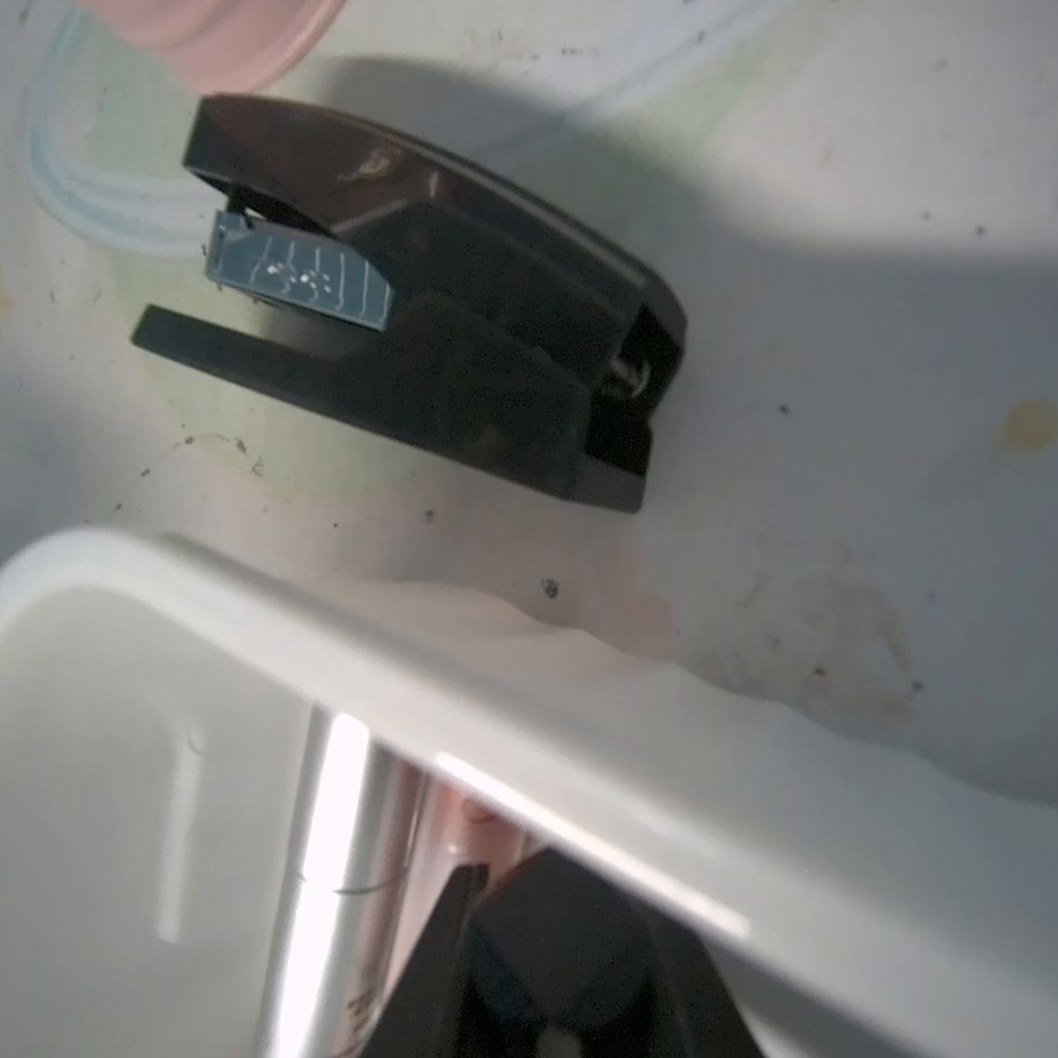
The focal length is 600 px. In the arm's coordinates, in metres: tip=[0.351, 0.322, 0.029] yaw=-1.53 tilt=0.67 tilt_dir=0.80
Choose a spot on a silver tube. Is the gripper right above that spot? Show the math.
Silver tube: at (346, 823)
Going straight down, the gripper lands at: (585, 841)
Gap right in the picture ≈ -0.035 m
Gap up in the picture ≈ 0.004 m
Picture right, in the arm's axes = (cos(yaw), sin(yaw)) = (cos(-1.53), sin(-1.53)) = (0.041, -0.999)
Picture up, in the arm's axes = (-sin(yaw), cos(yaw)) = (0.999, 0.041)
Move = gap right * picture right + gap up * picture up = -0.035 * (0.041, -0.999) + 0.004 * (0.999, 0.041) = (0.003, 0.035) m
Target = tip + move = (0.351, 0.322) + (0.003, 0.035) = (0.354, 0.357) m
Length of the move = sqrt(0.003^2 + 0.035^2) = 0.035 m
Lined up (within 0.02 m)? 0.035 >= 0.02, so no
